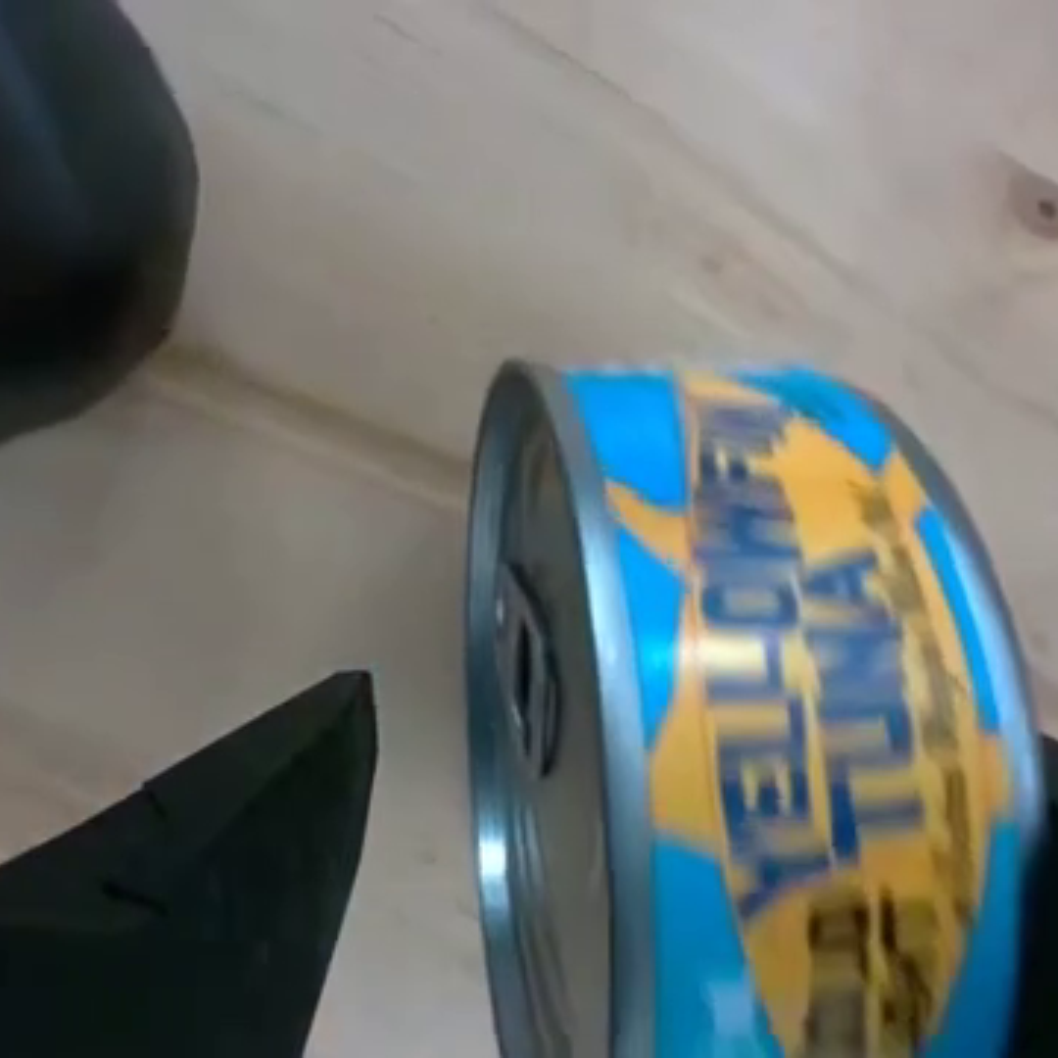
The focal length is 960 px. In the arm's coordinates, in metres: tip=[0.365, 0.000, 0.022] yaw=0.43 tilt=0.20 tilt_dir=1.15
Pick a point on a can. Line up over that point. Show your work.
Can: pixel (756, 759)
Spot straight below the gripper: (622, 703)
Offset right in the image ≈ 0.001 m
Offset up in the image ≈ 0.012 m (measured parallel to the ground, though from here the point appears below the landing spot)
Image right, in the arm's axes = (cos(yaw), sin(yaw)) = (cos(0.43), sin(0.43)) = (0.909, 0.417)
Image up, in the arm's axes = (-sin(yaw), cos(yaw)) = (-0.417, 0.909)
Move = offset right * image right + offset up * image up = 0.001 * (0.909, 0.417) + 0.012 * (-0.417, 0.909) = (-0.004, 0.011) m
Goal = tip + move = (0.365, 0.000) + (-0.004, 0.011) = (0.361, 0.011) m
Length of the move = sqrt((-0.004)^2 + 0.011^2) = 0.012 m
Lined up to begin with (within 0.02 m)? 0.012 < 0.02, so yes
